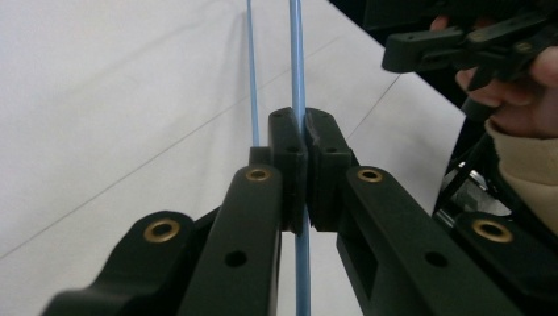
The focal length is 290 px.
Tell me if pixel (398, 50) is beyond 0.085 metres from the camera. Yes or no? Yes
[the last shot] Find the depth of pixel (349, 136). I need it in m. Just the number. 0.28
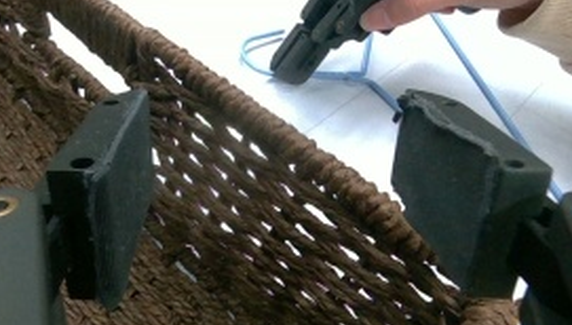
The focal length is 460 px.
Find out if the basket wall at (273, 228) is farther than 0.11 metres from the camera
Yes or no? Yes
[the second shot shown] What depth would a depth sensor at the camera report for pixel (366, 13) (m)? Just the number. 0.28
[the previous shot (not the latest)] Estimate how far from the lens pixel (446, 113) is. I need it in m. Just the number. 0.38
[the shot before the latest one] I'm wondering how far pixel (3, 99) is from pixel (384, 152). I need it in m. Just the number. 0.30
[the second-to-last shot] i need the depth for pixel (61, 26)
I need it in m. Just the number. 0.21
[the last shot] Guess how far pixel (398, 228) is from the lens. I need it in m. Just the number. 0.13
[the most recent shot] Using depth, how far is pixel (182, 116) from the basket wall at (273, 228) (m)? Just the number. 0.05
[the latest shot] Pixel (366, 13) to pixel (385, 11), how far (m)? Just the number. 0.01
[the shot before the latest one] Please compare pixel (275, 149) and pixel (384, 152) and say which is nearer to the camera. pixel (275, 149)
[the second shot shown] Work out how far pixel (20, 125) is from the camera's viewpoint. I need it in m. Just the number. 0.26
